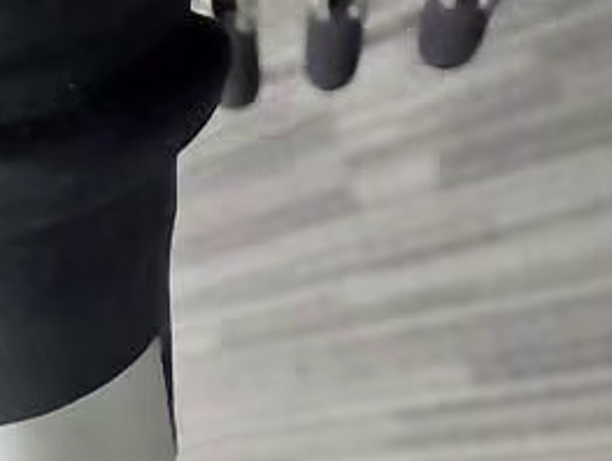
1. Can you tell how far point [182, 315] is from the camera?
80.7 cm
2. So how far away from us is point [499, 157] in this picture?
64.7 cm
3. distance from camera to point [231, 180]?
77.1 cm
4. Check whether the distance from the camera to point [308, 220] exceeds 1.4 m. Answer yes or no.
no
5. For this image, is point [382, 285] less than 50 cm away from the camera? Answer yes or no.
no
